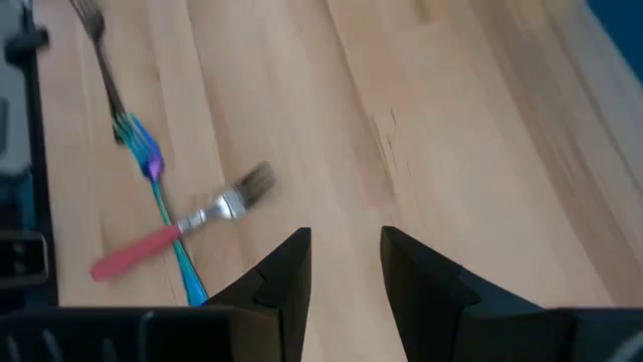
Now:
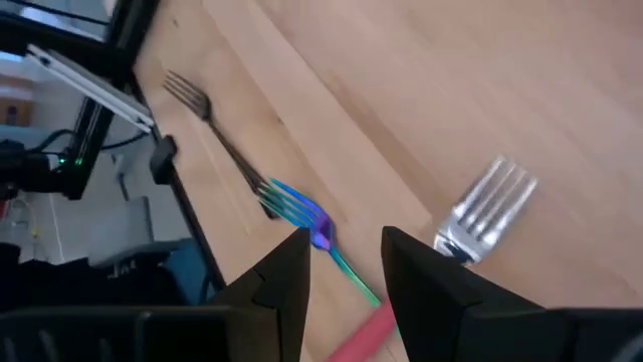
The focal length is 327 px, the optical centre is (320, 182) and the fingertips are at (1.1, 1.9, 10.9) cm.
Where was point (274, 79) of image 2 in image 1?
[168, 47]
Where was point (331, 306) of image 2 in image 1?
[136, 218]
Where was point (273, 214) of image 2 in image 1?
[120, 139]
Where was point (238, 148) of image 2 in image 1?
[114, 80]
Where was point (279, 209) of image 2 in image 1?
[127, 138]
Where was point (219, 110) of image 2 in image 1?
[110, 39]
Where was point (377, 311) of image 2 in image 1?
[166, 228]
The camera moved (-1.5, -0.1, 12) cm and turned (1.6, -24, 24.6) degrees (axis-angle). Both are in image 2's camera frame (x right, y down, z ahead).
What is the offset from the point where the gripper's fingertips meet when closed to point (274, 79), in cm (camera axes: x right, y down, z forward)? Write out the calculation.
In image 1: (168, 47)
Lens distortion: small
With the camera's turn undone = (168, 47) rotated by (-1.6, 24, -24.6) degrees = (278, 111)
Shift in y = 111 - 79 = 32 px
Pixels from centre = 111 - 182 = -71 px
Depth = (focal length * move down - pixels from centre * move ahead) / shift = (327 * (-0.1) - (-71) * 12) / 32 = (-32.7 - (-852)) / 32 = 819.3 / 32 = 25.6 cm
Right of the camera = (x - centre x) * depth / focal length = (274 - 320) * 25.6 / 327 = -3.6 cm
Down from the camera = (y - centre y) * depth / focal length = (79 - 182) * 25.6 / 327 = -8.1 cm
From the fingertips = (right, down, depth) - fingertips = (-3.6, -8.1, 25.6) - (1.1, 1.9, 10.9) = (-4.7, -10.0, 14.7) cm
Between the fingers? no
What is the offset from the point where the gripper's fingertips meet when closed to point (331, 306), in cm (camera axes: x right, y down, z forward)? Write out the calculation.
In image 1: (136, 218)
Lens distortion: small
With the camera's turn undone = (136, 218) rotated by (-1.6, 24, -24.6) degrees = (314, 261)
Shift in y = 261 - 306 = -45 px
Pixels from centre = 261 - 182 = 79 px
Depth = (focal length * move down - pixels from centre * move ahead) / shift = (327 * (-0.1) - 79 * 12) / (-45) = (-32.7 - 948) / (-45) = -980.7 / (-45) = 21.8 cm
Right of the camera = (x - centre x) * depth / focal length = (331 - 320) * 21.8 / 327 = 0.7 cm
Down from the camera = (y - centre y) * depth / focal length = (306 - 182) * 21.8 / 327 = 8.3 cm
From the fingertips = (right, down, depth) - fingertips = (0.7, 8.3, 21.8) - (1.1, 1.9, 10.9) = (-0.4, 6.4, 10.9) cm
Between the fingers? no
